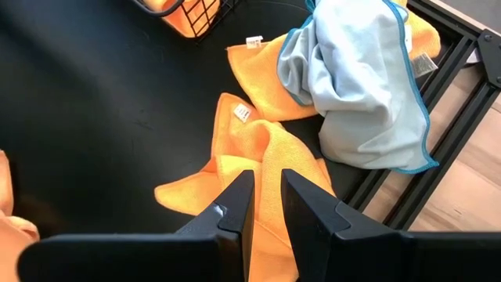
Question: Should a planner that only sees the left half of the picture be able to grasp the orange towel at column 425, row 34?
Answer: No.

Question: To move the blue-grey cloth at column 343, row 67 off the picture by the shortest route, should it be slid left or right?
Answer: Right.

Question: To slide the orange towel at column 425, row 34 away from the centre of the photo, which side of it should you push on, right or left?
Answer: Left.

